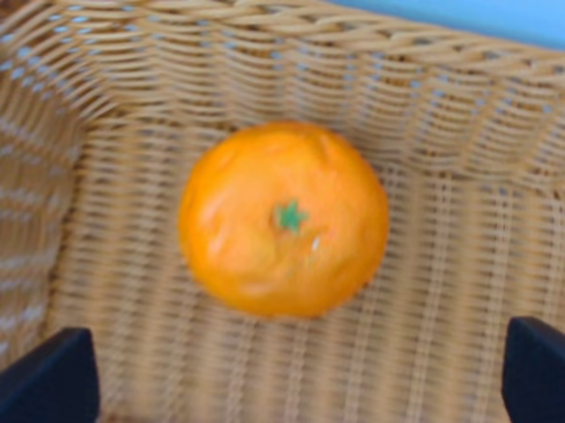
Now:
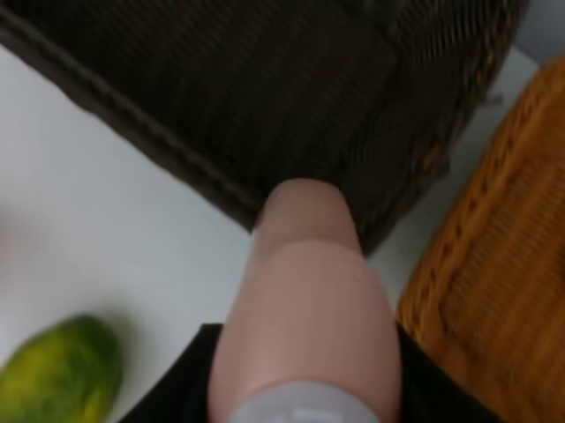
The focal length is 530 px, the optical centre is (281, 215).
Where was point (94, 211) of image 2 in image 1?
out of view
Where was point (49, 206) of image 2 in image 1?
out of view
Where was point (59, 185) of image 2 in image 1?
out of view
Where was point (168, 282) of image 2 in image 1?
out of view
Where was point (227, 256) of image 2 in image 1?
out of view
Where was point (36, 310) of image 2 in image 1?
out of view
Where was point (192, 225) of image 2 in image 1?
out of view
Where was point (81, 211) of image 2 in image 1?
out of view
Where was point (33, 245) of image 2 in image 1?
out of view
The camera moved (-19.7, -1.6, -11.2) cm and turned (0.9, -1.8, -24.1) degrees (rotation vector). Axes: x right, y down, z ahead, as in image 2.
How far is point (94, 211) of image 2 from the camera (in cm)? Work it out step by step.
In image 1: out of view, so can't triangulate
Depth by eye ~ 32.7 cm
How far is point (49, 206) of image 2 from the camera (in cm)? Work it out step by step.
In image 1: out of view, so can't triangulate
Depth by eye ~ 32.5 cm
